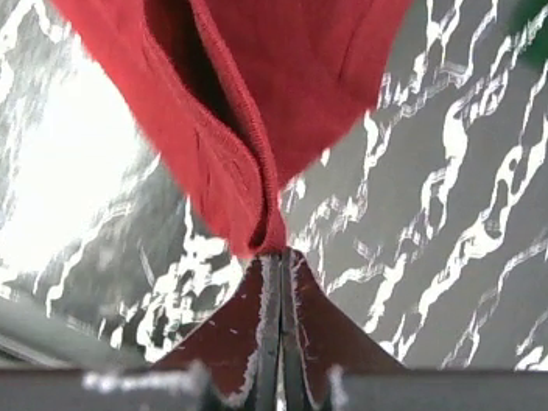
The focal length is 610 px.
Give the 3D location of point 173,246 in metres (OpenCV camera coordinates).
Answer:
(-0.063, 0.026, 0.389)

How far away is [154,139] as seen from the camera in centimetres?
35.8

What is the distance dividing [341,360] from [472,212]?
355 mm

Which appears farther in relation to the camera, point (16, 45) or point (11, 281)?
point (11, 281)

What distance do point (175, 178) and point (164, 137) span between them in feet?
0.099

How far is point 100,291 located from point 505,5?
1.020 feet

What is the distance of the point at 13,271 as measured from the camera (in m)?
0.377

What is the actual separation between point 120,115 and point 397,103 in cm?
16.9

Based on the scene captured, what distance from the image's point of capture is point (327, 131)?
37.3 cm

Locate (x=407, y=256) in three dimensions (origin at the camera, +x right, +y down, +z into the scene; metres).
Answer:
(0.091, 0.035, 0.419)

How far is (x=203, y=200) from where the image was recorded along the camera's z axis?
14.66 inches

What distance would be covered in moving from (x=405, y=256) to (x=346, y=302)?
12.77 inches

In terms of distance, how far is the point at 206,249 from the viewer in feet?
1.290

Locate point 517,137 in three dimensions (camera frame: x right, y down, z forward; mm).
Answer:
(163, -45, 402)

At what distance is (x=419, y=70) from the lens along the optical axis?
1.229 feet

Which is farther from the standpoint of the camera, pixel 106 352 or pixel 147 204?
pixel 106 352

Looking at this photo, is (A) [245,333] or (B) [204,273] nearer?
(A) [245,333]

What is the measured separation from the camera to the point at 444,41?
370 millimetres

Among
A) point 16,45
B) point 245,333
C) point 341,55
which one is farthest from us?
point 341,55

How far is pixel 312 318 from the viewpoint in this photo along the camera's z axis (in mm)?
95

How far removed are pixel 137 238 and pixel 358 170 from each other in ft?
0.479

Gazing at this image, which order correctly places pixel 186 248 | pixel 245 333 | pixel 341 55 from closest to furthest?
pixel 245 333
pixel 341 55
pixel 186 248

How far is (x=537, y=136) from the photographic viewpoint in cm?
40.4
